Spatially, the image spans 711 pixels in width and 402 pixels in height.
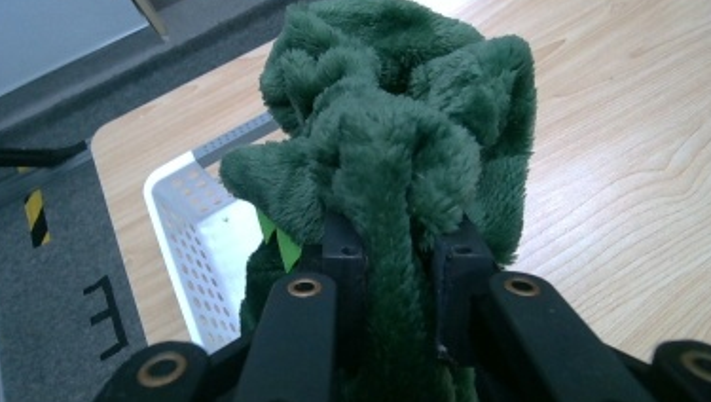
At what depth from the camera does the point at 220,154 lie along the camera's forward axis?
0.329 meters

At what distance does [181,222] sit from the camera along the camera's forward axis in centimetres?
33.9

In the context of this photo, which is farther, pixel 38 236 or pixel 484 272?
pixel 38 236

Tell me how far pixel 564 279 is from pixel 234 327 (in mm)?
262

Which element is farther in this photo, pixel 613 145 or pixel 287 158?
pixel 613 145

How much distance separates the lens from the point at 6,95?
120.7 centimetres

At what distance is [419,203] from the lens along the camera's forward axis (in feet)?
0.279

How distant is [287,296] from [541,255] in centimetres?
31.2

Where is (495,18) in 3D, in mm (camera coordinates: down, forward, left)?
(-198, 446, -151)

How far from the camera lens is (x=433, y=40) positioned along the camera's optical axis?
4.55 inches

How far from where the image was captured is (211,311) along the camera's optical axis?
0.975 feet

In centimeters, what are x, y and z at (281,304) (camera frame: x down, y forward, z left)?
(1.7, 6.7, 1.2)

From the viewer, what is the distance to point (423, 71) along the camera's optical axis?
109mm

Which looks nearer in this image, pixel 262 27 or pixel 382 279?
pixel 382 279

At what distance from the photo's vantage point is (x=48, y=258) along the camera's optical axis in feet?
3.449

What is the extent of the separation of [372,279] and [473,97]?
0.155 feet

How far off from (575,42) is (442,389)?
439 mm

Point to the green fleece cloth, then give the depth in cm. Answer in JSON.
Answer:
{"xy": [399, 122], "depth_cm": 8.2}
